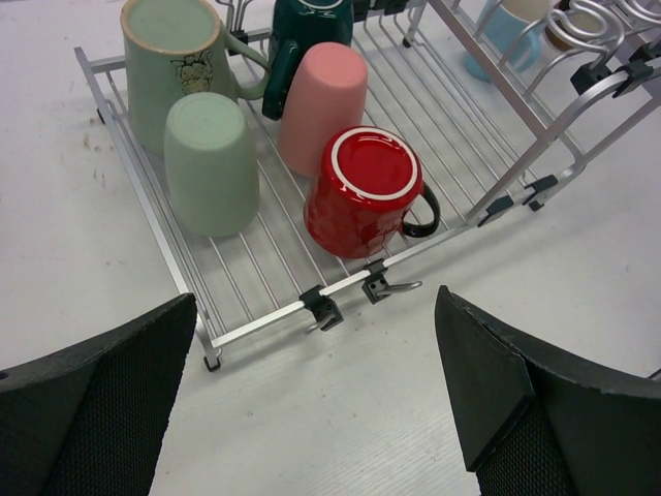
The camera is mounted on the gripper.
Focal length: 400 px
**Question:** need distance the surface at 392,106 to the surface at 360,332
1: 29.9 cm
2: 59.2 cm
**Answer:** 1

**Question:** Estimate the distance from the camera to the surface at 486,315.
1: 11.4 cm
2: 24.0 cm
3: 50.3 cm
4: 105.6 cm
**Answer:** 1

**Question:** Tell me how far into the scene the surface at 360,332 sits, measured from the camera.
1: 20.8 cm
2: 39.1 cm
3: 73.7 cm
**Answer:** 2

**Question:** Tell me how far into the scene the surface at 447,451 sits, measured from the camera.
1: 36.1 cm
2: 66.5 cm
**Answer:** 1

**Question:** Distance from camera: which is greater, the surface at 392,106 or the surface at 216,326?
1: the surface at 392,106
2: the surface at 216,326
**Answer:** 1

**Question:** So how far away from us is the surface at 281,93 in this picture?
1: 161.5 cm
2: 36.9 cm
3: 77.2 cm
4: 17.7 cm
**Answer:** 2

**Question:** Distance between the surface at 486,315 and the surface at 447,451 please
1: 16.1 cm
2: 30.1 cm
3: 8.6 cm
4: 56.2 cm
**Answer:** 2

